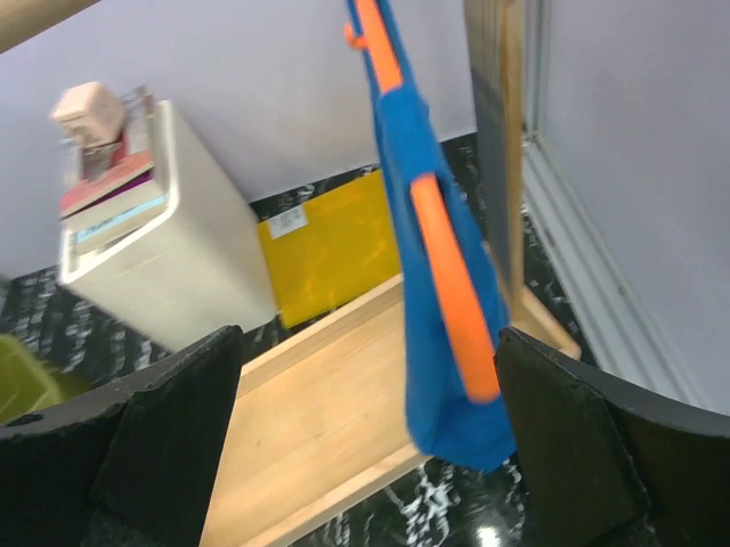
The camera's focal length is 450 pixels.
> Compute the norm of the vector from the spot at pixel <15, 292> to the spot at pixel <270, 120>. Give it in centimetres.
71.5 centimetres
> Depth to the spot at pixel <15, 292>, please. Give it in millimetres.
981 millimetres
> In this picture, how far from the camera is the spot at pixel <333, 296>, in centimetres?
74.6 centimetres
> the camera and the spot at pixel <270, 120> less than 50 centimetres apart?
No
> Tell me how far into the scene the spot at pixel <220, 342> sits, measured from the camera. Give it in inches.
5.2 inches
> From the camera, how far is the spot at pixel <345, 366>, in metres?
0.668 metres
